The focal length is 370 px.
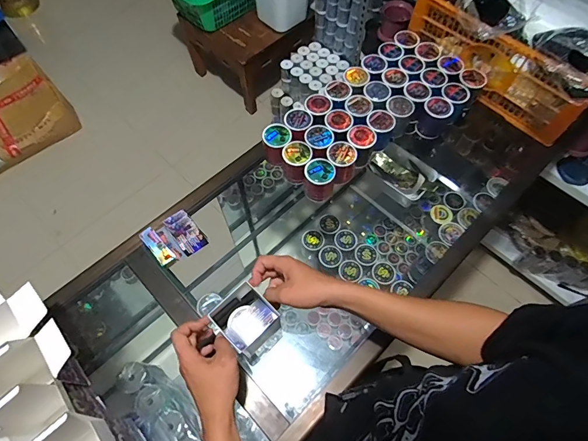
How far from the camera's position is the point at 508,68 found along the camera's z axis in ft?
2.408

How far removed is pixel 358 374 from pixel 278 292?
194 mm

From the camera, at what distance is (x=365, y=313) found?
495 mm

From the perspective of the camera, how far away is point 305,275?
1.687 ft

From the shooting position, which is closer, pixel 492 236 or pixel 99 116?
pixel 492 236

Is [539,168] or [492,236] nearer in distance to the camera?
[539,168]

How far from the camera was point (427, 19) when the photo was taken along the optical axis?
79.1cm

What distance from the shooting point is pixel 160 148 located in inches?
73.28

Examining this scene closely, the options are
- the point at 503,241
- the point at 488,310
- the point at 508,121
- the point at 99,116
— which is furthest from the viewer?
the point at 99,116

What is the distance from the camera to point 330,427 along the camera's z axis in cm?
48.4

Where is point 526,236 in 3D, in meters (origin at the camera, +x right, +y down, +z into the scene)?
(0.935, 0.064, 1.473)

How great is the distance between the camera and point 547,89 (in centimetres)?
71.0

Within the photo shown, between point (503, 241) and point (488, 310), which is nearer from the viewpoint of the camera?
point (488, 310)

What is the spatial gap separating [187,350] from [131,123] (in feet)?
5.597

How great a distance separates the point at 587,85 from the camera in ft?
2.082

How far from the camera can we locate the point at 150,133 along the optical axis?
6.194 feet

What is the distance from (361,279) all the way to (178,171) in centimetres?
124.7

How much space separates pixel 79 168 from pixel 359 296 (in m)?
1.697

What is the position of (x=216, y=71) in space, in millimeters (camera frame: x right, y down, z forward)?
(-411, -790, 1937)

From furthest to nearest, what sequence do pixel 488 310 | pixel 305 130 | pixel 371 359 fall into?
1. pixel 305 130
2. pixel 371 359
3. pixel 488 310

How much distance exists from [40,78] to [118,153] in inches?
21.86

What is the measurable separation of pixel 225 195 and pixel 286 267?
81.5 centimetres

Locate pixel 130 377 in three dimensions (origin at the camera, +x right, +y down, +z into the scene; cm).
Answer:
(-31.2, 30.0, 70.0)
